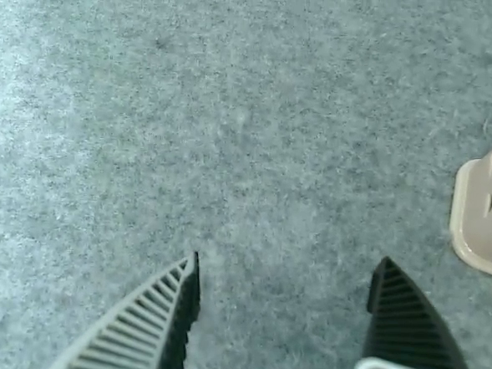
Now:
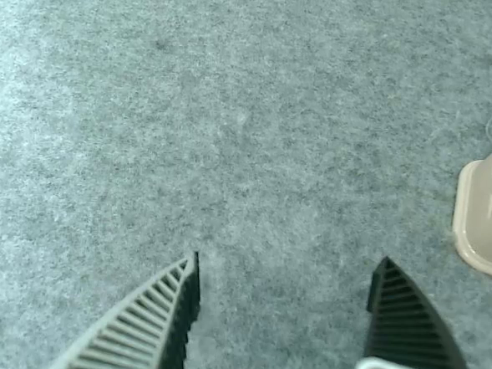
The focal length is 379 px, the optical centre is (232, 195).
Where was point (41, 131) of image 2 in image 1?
[42, 130]
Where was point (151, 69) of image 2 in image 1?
[151, 68]
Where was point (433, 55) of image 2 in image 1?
[432, 54]
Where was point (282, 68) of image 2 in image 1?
[282, 67]
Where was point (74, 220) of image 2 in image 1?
[76, 218]
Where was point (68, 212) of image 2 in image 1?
[69, 210]
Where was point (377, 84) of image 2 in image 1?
[376, 84]
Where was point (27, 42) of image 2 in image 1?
[29, 41]
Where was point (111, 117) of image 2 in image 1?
[112, 116]
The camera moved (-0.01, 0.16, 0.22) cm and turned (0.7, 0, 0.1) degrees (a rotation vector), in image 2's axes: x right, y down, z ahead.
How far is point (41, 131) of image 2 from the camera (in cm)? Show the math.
Same point in image 1: (42, 130)
Lens distortion: small
Without the rotation = (42, 130) rotated by (-0.7, 0, -0.1) degrees = (42, 135)
Shift in y = 135 − 131 = 4 px, too small to triangulate
Depth by eye ≈ 18.7 cm
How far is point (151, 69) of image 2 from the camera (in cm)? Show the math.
Same point in image 1: (151, 68)
Lens distortion: small
Without the rotation = (151, 68) rotated by (-0.7, 0, -0.1) degrees = (151, 73)
Shift in y = 73 − 69 = 4 px, too small to triangulate
Depth by eye ≈ 20.8 cm
